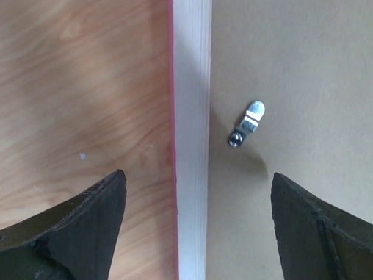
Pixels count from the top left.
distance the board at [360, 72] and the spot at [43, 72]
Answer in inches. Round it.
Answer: 6 in
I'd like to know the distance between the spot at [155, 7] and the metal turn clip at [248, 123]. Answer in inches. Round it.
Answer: 3 in
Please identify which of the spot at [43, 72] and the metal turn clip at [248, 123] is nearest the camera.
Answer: the spot at [43, 72]
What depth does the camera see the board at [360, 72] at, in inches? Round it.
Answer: 6 in
